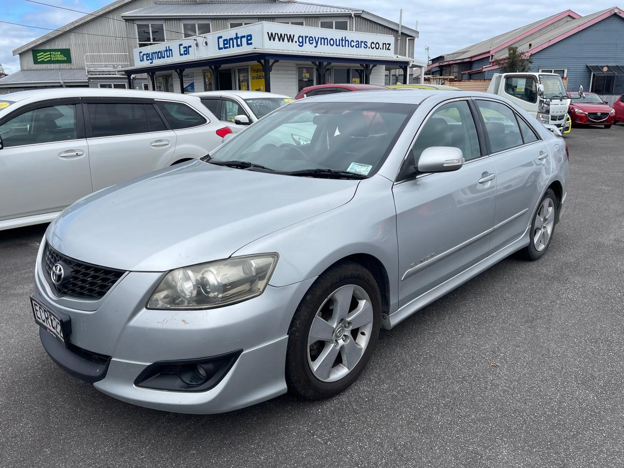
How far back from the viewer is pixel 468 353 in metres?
3.05

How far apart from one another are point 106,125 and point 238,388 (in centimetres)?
453

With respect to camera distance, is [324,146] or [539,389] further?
[324,146]

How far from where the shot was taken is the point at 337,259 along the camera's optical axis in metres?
2.36

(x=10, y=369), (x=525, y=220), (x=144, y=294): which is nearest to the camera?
(x=144, y=294)

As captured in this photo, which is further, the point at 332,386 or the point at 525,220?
the point at 525,220

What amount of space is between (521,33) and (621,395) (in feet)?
130

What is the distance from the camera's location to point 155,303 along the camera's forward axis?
204 cm

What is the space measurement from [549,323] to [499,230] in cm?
78

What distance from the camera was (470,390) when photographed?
8.74 ft

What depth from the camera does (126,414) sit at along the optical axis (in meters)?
2.49

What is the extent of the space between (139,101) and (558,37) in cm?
3045

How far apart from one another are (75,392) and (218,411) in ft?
3.42

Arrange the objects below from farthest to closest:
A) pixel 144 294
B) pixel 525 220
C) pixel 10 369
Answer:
pixel 525 220 > pixel 10 369 > pixel 144 294

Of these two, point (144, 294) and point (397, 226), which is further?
point (397, 226)

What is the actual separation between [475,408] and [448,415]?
159 mm

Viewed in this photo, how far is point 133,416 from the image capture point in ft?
8.12

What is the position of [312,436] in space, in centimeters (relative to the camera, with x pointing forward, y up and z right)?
(232, -95, 0)

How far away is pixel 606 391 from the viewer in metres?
2.63

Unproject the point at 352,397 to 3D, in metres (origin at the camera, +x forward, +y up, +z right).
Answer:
(2.62, -0.87, 0.22)

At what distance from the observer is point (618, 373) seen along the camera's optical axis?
9.18 ft

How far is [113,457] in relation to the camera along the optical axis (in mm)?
2195

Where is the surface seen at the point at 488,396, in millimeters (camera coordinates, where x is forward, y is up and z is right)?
(2609, -859, 937)
